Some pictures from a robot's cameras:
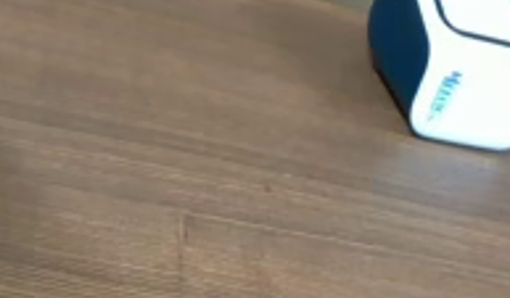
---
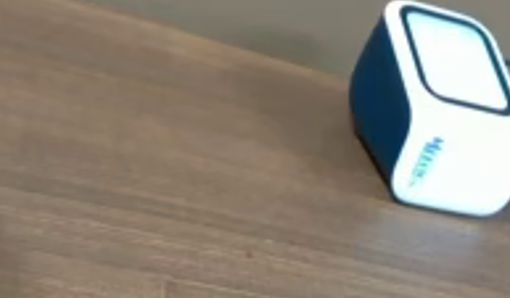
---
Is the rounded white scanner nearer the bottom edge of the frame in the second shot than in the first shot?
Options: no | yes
yes
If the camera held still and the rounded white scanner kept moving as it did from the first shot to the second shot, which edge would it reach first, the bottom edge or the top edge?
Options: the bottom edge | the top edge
the bottom edge
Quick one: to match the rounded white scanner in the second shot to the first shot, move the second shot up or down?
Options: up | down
up
